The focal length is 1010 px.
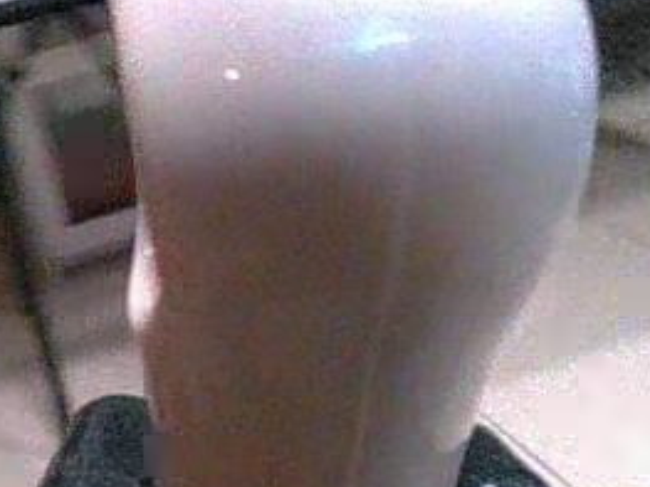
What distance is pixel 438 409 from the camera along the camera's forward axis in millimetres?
57

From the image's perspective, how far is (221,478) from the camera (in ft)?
0.186

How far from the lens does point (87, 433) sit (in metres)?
0.071

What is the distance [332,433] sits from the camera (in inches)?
2.15

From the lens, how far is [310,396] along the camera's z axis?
0.177 ft

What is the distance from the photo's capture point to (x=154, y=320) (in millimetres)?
57

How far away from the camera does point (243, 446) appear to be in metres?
0.055
